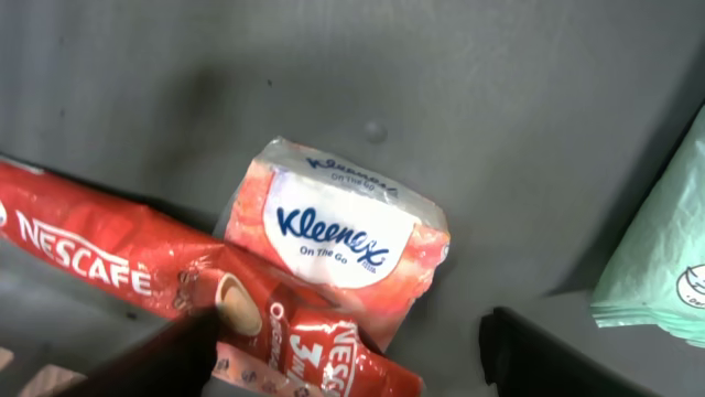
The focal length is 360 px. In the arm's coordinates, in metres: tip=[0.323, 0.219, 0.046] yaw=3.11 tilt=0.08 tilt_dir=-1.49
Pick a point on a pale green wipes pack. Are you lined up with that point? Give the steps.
Pale green wipes pack: at (650, 291)
Where the gripper would land: (350, 326)
Offset right in the picture ~ 0.080 m
Offset up in the picture ~ 0.010 m
Picture right, in the arm's axes = (cos(yaw), sin(yaw)) = (cos(3.11), sin(3.11)) = (-1.000, 0.032)
Picture up, in the arm's axes = (-sin(yaw), cos(yaw)) = (-0.032, -1.000)
Move = offset right * picture right + offset up * picture up = 0.080 * (-1.000, 0.032) + 0.010 * (-0.032, -1.000) = (-0.080, -0.007) m
New position = tip + move = (0.323, 0.219) + (-0.080, -0.007) = (0.243, 0.212) m
Length of the move = sqrt((-0.080)**2 + (-0.007)**2) = 0.080 m
Lined up (within 0.02 m)? 0.080 >= 0.02, so no
